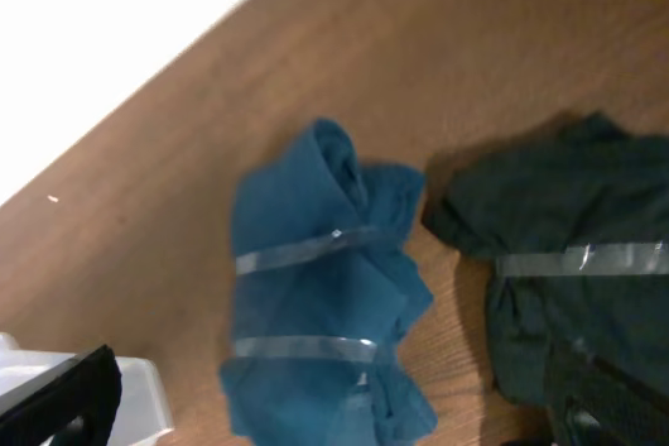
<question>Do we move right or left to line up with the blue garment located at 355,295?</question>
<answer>My answer: right.</answer>
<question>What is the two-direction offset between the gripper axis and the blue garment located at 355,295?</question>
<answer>The gripper should go 0.024 m right and 0.073 m down.</answer>
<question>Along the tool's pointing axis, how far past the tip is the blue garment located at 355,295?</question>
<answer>Looks like 0.132 m.</answer>
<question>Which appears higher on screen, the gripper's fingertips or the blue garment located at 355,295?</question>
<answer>The blue garment located at 355,295 is higher in the 2D image.</answer>
